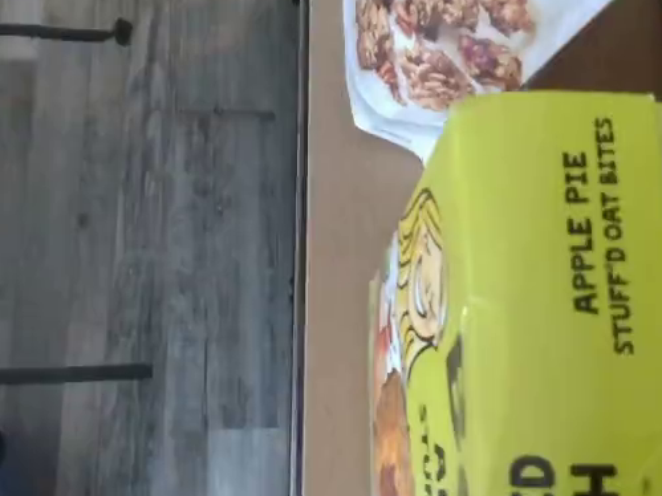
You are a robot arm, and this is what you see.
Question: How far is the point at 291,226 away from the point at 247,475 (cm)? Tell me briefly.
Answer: ~31.8 centimetres

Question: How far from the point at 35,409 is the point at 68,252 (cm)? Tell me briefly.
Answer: roughly 19.5 centimetres

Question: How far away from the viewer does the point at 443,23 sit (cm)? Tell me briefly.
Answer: Its depth is about 23.0 centimetres.

